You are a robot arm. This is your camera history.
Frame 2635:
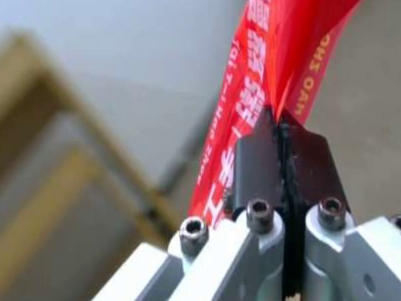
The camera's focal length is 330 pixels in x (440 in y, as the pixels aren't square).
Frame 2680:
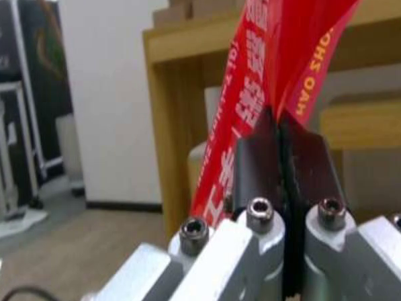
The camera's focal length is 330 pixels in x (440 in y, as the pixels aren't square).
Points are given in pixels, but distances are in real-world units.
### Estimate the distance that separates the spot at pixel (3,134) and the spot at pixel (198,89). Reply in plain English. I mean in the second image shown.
1.90 meters or so.

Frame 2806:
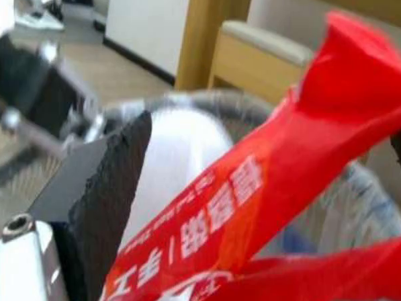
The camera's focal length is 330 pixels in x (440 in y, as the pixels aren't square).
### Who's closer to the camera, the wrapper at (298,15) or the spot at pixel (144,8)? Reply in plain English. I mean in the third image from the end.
Closer: the wrapper at (298,15)

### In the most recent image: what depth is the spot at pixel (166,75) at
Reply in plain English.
The depth is 2.13 meters.

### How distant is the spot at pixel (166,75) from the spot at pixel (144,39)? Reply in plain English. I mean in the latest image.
Estimated: 0.28 meters.

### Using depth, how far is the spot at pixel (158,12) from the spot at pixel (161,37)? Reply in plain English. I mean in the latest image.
About 0.12 meters, straight-line.

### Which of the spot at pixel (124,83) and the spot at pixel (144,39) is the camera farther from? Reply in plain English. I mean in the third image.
The spot at pixel (144,39) is deeper.

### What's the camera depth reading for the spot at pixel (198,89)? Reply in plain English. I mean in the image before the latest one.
It's 1.70 meters away.

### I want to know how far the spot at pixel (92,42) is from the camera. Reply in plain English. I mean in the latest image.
That's 2.49 meters.

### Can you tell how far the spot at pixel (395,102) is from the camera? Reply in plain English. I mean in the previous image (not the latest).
Its depth is about 0.98 meters.

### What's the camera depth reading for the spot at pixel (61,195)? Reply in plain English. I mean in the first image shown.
Depth: 1.18 meters.

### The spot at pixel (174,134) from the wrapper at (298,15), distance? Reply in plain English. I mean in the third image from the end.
My estimate is 1.65 meters.

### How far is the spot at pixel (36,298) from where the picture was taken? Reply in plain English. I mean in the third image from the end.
Close to 1.56 meters.

